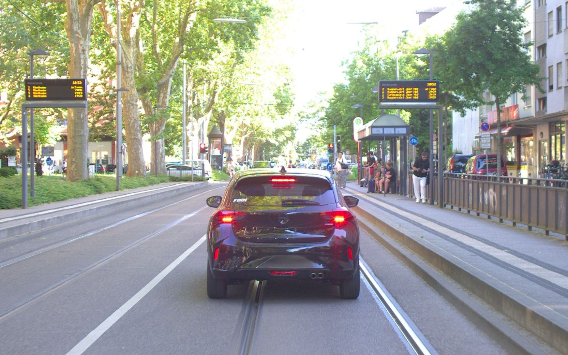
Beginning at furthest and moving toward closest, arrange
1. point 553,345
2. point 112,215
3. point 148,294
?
1. point 112,215
2. point 148,294
3. point 553,345

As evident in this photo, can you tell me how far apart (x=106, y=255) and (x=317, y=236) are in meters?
7.41

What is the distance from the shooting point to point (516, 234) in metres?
19.9

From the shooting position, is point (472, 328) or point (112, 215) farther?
point (112, 215)

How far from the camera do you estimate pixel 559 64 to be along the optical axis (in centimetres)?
6051

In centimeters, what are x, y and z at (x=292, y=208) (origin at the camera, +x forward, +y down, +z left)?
(1224, 32, -9)

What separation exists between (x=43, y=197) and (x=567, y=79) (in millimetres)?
32911

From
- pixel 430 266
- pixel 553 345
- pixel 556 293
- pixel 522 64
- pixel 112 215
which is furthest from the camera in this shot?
pixel 522 64

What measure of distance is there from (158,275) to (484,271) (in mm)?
4754

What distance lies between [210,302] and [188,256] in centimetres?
613

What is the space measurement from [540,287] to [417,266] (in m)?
5.34

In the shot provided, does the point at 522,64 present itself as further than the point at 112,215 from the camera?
Yes

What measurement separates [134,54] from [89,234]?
40986 mm

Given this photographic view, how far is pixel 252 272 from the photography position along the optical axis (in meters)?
12.1

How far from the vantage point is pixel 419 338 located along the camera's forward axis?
10.3 meters

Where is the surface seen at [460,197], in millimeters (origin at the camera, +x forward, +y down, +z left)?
(31338, 530, -4734)

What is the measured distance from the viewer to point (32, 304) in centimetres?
1274

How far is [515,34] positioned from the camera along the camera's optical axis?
51.9 m

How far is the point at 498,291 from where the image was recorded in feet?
36.8

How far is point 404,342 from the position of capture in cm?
1000

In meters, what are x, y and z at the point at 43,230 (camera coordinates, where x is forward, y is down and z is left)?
(23.57, 1.05, 4.86)

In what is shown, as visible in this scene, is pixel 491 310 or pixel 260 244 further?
pixel 260 244

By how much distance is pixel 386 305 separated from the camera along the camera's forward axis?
12.5 m
